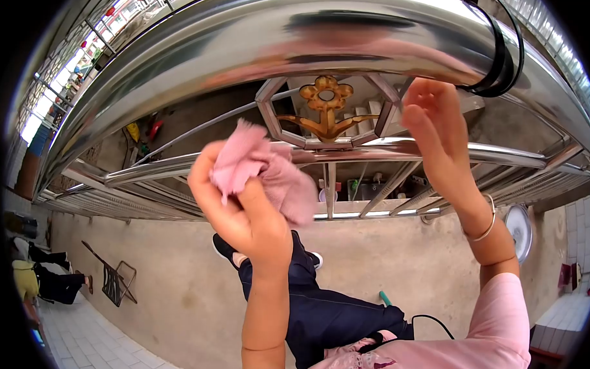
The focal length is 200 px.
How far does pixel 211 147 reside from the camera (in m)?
0.128

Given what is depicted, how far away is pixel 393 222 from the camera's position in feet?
2.902

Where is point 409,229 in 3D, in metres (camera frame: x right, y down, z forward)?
(0.567, 0.221, 0.859)

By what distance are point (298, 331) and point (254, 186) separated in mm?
320

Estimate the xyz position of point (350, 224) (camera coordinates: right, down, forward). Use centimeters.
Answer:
(26.3, 18.9, 91.4)

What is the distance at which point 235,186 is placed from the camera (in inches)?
5.29

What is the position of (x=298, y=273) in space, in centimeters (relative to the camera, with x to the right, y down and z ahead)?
(0.5, 21.4, 44.9)

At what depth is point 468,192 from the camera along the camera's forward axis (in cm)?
14.1

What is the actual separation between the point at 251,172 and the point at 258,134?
26 millimetres

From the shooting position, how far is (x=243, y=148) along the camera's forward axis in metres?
0.127

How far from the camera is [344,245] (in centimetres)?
90.9

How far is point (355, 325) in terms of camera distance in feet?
1.103

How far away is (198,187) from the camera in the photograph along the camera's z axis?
13.2cm

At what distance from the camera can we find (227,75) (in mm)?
97
